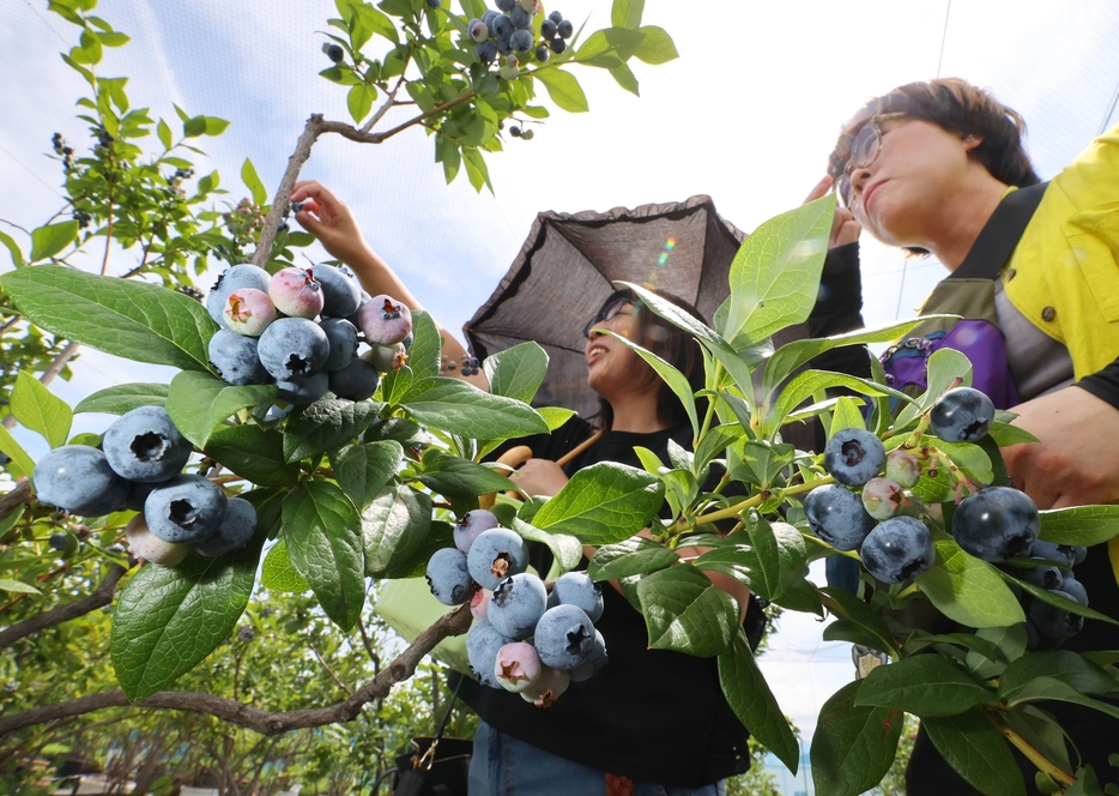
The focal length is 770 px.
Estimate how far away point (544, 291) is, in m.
1.239
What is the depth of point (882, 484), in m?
0.309
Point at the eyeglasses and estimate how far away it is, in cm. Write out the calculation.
Location: (862, 154)
Endpoints: (839, 198), (883, 114)
Size in pixels = √((883 - 839)² + (198 - 114)²) = 95 px
Physical size ≈ 11.1 cm
Distance = focal length · physical size / size in pixels = 770 · 11.1 / 95 = 90.0 cm
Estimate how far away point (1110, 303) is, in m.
0.595
